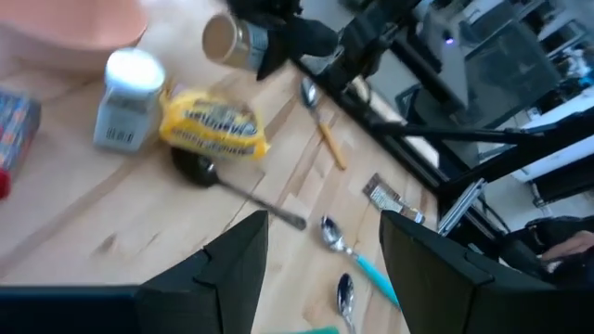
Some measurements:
Prompt: If the light blue handle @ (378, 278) tows the yellow snack packet @ (211, 124) behind it, which way is the pair heading in the image, left or right?
Response: right

Prompt: If this shot were printed on clear film and looked at from the front, would the yellow snack packet @ (211, 124) appear on the right or left of the light blue handle?
Response: left

